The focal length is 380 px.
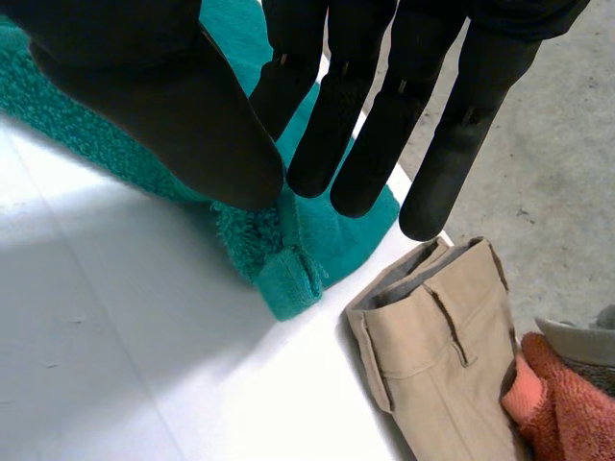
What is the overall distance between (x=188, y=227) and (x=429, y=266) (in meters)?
0.162

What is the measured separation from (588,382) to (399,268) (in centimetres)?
15.1

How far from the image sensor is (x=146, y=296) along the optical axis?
5.86 inches

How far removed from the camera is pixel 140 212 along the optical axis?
0.555 feet

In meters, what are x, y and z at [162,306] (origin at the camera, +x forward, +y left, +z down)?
(0.151, 0.057, 0.032)

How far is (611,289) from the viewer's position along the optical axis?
0.515 meters

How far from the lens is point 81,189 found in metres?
0.153

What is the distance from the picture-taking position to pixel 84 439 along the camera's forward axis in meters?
0.111

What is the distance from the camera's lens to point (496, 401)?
221 millimetres

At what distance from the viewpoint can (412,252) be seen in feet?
1.217

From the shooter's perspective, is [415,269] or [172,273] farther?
[415,269]

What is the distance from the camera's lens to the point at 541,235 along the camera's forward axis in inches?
21.44

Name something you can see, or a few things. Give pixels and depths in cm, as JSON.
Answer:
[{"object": "tan trousers", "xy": [442, 356], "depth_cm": 20.8}]

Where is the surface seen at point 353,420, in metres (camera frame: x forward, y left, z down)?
(0.198, -0.026, 0.101)

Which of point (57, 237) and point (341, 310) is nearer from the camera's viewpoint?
point (57, 237)

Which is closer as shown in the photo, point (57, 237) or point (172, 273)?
point (57, 237)

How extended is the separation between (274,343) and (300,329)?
0.023m

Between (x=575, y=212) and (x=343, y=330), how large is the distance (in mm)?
460
